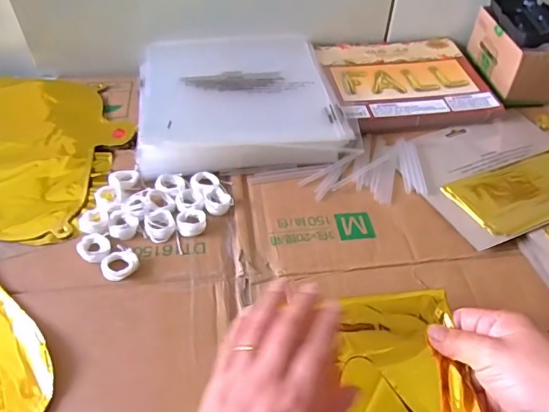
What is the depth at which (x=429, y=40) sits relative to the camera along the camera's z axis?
66.9cm

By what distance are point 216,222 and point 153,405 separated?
0.173 meters

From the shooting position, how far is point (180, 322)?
1.279 feet

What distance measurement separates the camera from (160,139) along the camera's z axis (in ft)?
1.629

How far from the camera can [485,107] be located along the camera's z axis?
21.98 inches

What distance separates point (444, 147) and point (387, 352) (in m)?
0.270

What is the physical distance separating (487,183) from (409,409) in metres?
0.255

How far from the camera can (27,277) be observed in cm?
41.7

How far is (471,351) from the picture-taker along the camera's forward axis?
32.4 cm

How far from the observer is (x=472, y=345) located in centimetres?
32.5

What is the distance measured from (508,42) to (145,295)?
497mm

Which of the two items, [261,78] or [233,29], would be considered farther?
[233,29]

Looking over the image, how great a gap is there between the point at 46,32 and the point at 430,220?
1.703 feet

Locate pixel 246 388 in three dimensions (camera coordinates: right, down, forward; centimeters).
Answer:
(-1.6, 10.6, 28.6)

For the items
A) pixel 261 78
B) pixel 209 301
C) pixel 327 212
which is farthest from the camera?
pixel 261 78

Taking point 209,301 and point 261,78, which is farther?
point 261,78

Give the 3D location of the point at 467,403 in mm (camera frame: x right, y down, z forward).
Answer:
(130, 133, 328)

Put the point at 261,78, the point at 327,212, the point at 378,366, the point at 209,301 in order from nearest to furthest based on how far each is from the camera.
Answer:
the point at 378,366
the point at 209,301
the point at 327,212
the point at 261,78

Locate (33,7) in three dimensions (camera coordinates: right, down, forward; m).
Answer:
(-0.296, -0.244, 0.604)

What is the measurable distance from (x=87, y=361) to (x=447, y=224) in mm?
330

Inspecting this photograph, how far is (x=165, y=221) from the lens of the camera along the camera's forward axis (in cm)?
45.4

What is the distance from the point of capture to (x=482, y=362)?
1.024 feet

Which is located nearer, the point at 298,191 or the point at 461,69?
the point at 298,191
